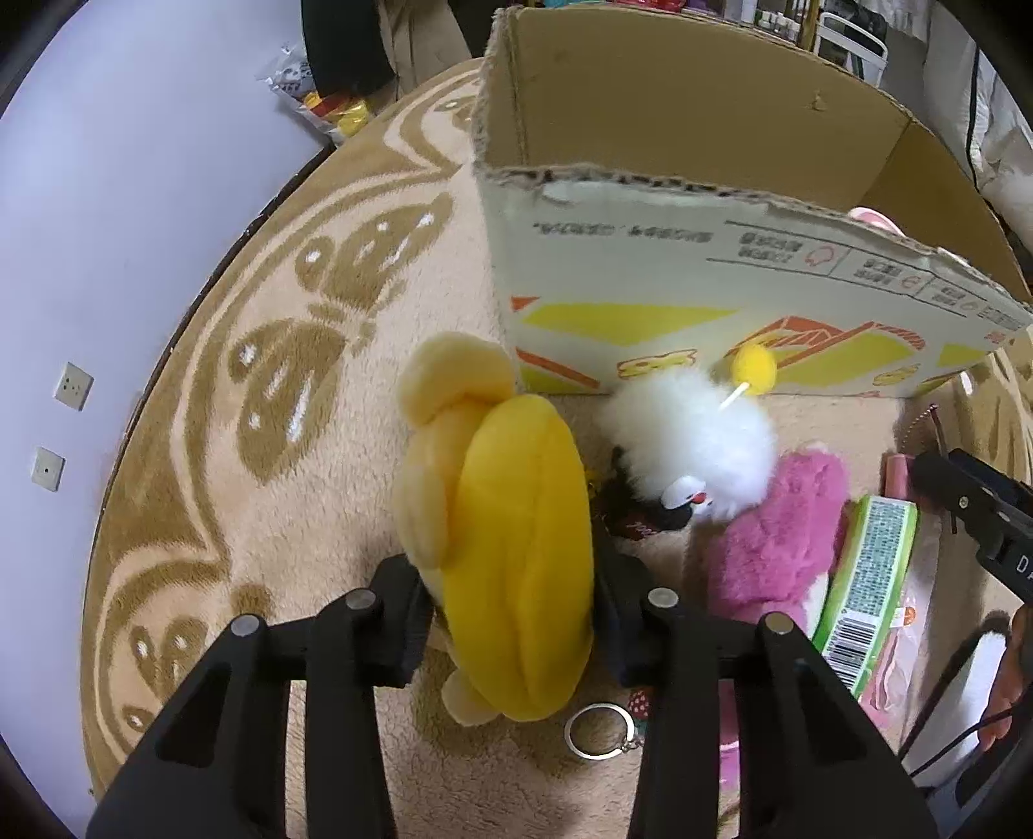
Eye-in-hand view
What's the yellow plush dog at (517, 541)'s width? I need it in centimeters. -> 4.0 centimeters wide.
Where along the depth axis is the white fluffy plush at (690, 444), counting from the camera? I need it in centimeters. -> Around 10.3 centimeters.
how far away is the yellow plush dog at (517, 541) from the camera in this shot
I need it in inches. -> About 2.9 inches.
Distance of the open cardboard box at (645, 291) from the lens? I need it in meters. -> That's 0.089 meters.
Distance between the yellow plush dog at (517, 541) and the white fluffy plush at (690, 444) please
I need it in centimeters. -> 5.9 centimeters
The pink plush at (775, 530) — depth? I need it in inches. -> Estimated at 3.8 inches.
